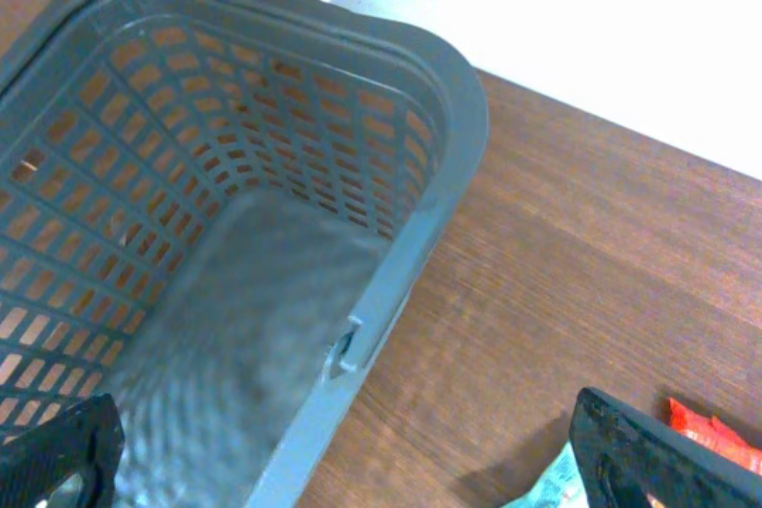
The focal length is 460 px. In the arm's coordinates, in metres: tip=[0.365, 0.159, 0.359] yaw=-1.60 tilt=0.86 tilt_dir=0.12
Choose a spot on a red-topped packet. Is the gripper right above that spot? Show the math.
Red-topped packet: pixel (704, 429)
Where the gripper would land: (413, 440)
Gap right in the picture ≈ 0.251 m
Gap up in the picture ≈ 0.010 m
Picture right, in the arm's axes = (cos(yaw), sin(yaw)) = (cos(-1.60), sin(-1.60)) = (-0.029, -1.000)
Picture up, in the arm's axes = (-sin(yaw), cos(yaw)) = (1.000, -0.029)
Move = gap right * picture right + gap up * picture up = 0.251 * (-0.029, -1.000) + 0.010 * (1.000, -0.029) = (0.003, -0.251) m
New position = tip + move = (0.365, 0.159) + (0.003, -0.251) = (0.368, -0.092) m
Distance to move = sqrt(0.003^2 + (-0.251)^2) = 0.251 m
Lined up (within 0.02 m)? 0.251 >= 0.02, so no
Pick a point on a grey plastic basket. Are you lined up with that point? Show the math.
Grey plastic basket: pixel (177, 205)
Where the gripper would land: (413, 440)
Gap right in the picture ≈ -0.227 m
Gap up in the picture ≈ 0.218 m
Picture right, in the arm's axes = (cos(yaw), sin(yaw)) = (cos(-1.60), sin(-1.60)) = (-0.029, -1.000)
Picture up, in the arm's axes = (-sin(yaw), cos(yaw)) = (1.000, -0.029)
Move = gap right * picture right + gap up * picture up = -0.227 * (-0.029, -1.000) + 0.218 * (1.000, -0.029) = (0.225, 0.221) m
New position = tip + move = (0.365, 0.159) + (0.225, 0.221) = (0.590, 0.380) m
Distance to move = sqrt(0.225^2 + 0.221^2) = 0.315 m
Lined up (within 0.02 m)? 0.315 >= 0.02, so no
